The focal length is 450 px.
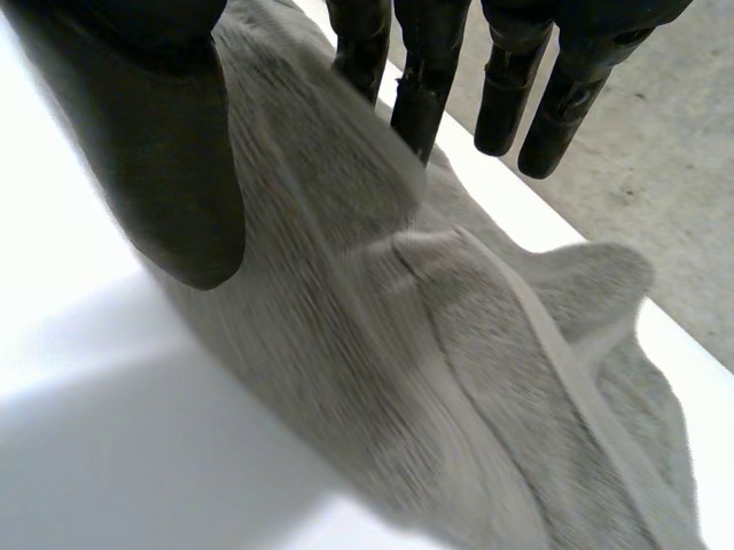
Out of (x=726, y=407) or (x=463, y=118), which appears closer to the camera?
(x=726, y=407)

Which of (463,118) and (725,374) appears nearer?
(725,374)

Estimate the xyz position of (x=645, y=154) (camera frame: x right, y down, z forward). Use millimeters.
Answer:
(351, -146, 557)

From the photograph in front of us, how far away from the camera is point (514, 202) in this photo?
1.876 feet

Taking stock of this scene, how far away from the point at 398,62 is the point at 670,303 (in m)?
0.53

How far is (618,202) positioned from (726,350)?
0.710 ft

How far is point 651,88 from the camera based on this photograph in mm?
544

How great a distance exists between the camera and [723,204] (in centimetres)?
52.0

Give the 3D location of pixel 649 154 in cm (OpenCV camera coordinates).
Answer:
(35.5, -14.5, 55.4)

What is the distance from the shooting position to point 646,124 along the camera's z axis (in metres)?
0.55

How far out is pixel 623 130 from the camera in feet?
1.86

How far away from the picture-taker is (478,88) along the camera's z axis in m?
0.67

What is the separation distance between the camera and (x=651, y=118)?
548 millimetres

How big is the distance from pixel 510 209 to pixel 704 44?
0.918 ft

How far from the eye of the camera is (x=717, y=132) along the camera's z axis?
51.4 centimetres

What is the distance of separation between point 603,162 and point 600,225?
0.08m

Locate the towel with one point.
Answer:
(460,344)
